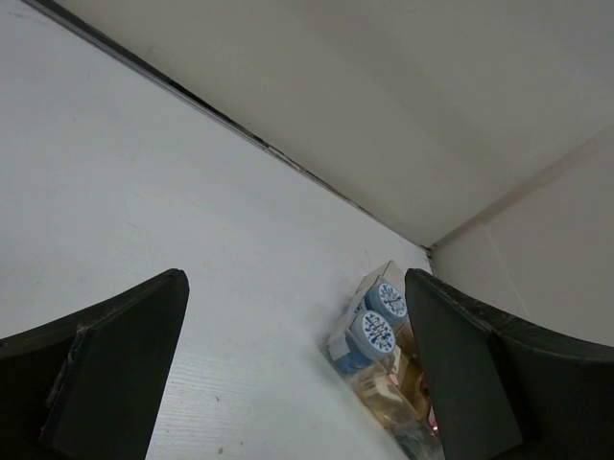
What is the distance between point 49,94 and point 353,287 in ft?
1.669

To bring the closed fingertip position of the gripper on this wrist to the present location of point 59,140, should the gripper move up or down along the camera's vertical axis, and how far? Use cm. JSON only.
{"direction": "up", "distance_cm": 12.1}

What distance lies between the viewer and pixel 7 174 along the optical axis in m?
0.350

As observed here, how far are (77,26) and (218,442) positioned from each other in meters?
0.572

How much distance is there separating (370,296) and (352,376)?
116mm

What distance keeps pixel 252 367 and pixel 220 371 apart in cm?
4.4

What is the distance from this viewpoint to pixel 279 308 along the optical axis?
0.506 meters

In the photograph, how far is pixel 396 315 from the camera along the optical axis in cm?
55.6

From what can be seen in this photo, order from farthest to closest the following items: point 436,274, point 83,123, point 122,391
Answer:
point 436,274, point 83,123, point 122,391

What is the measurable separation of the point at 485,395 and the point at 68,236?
39.1 cm

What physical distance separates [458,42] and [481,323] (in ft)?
2.168

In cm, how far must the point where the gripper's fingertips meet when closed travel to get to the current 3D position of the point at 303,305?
40.1

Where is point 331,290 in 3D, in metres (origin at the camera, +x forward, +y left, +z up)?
(0.606, -0.035, -0.089)

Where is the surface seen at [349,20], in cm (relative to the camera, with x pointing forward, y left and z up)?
(56.9, -6.1, 32.9)

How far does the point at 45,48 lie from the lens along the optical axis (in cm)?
46.2

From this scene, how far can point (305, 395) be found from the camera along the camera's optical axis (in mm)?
457

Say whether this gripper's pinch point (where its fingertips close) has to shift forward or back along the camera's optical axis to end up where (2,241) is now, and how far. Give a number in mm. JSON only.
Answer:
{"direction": "forward", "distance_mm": 168}

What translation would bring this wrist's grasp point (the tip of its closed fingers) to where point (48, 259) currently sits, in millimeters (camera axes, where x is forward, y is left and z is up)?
(186, 230, -5)

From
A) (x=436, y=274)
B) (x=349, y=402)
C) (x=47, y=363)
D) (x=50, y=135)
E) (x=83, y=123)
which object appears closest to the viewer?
(x=47, y=363)

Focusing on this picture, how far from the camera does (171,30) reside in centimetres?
55.4

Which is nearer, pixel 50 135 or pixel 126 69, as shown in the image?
pixel 50 135

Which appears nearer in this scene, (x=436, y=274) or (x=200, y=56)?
(x=200, y=56)

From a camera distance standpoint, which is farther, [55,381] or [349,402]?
[349,402]

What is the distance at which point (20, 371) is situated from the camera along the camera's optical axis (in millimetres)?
63

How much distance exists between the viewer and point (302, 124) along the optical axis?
70.2 centimetres

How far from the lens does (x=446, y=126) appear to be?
0.741 m

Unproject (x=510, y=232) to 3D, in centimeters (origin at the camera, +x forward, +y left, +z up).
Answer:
(88.6, -47.8, 0.7)
